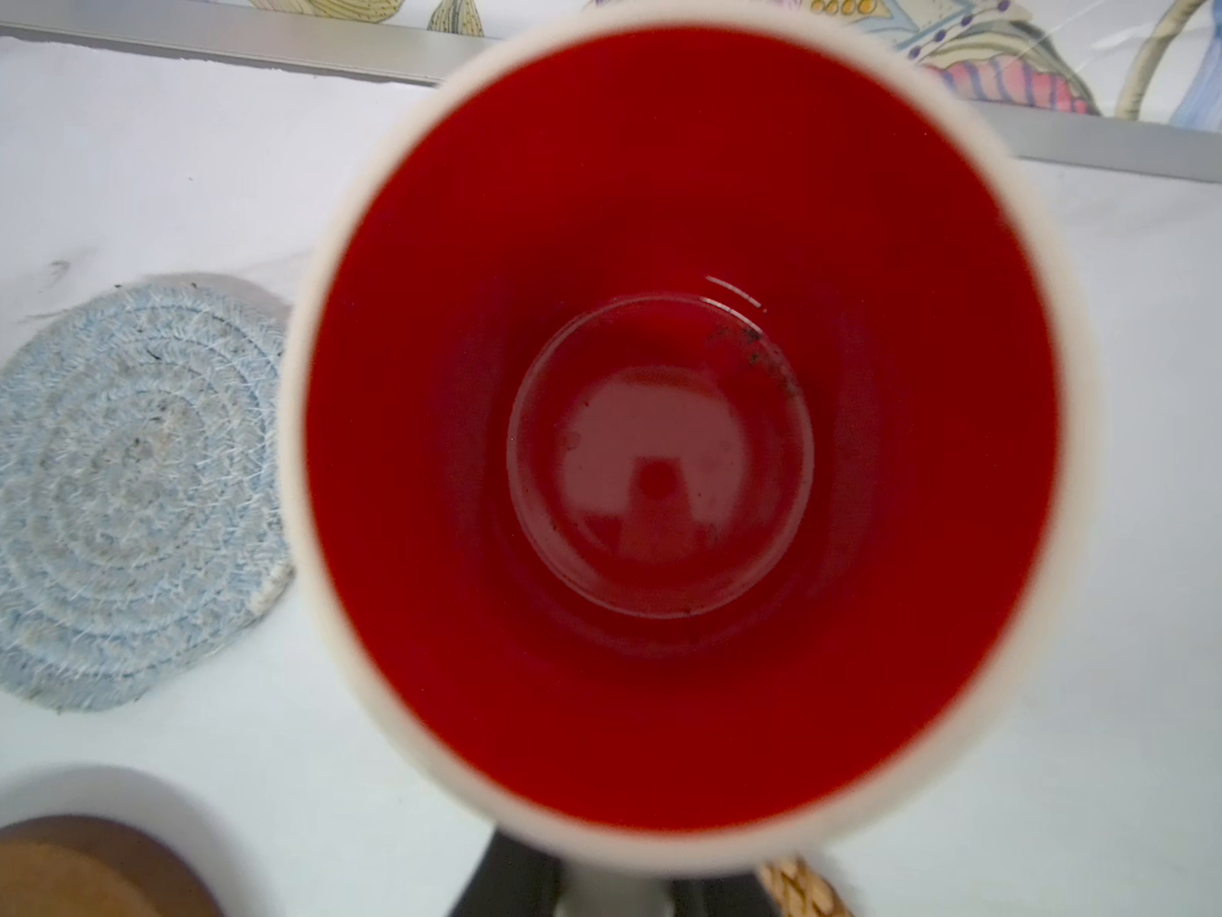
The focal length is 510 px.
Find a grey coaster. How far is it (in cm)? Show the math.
Pixel: (104, 513)
Endpoints: (101, 297), (115, 704)
Size in pixels = sqrt((115 - 101)^2 + (704 - 297)^2) = 407 px
Actual size: about 10.4 cm
Distance = focal length * actual size / size in pixels = 510 * 10.4 / 407 = 13.0 cm
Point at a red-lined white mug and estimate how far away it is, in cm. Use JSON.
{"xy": [654, 698], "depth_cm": 7.9}
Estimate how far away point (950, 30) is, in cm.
17.7
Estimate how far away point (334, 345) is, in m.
0.057
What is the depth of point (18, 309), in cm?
15.5
